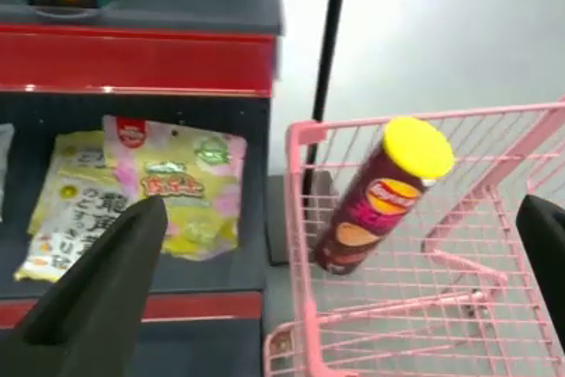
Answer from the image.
The real-world width of the can @ 410,161 is close to 59 mm.
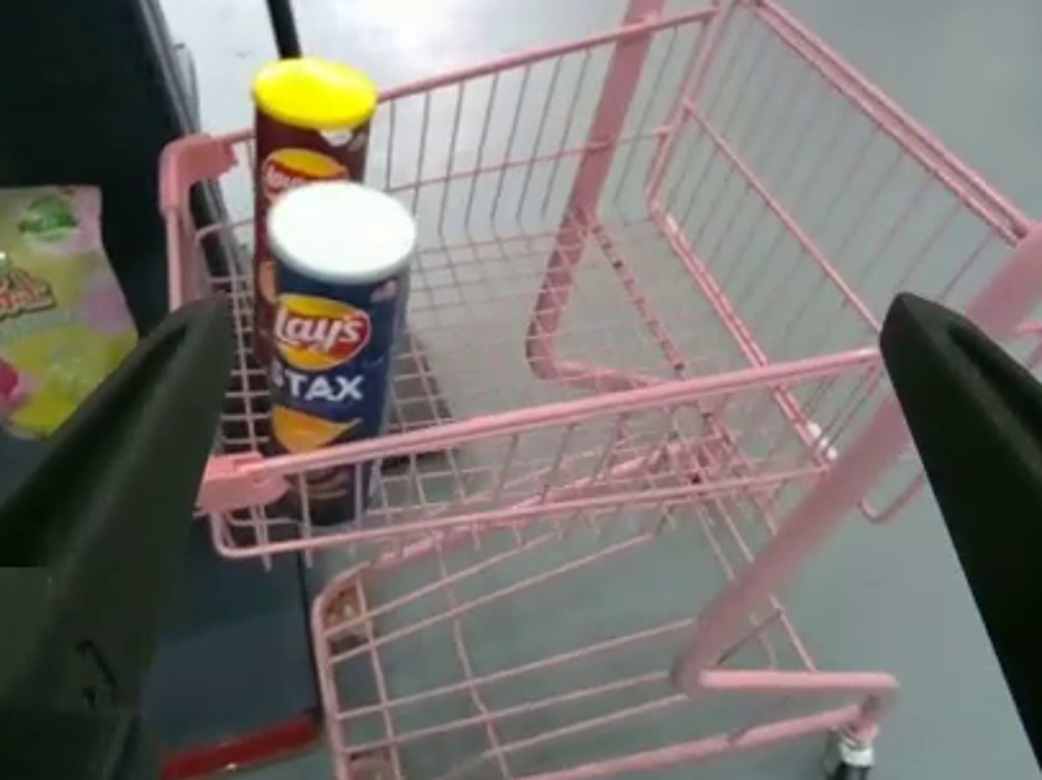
The real-world width of the white lid @ 342,232 is close to 64 mm.
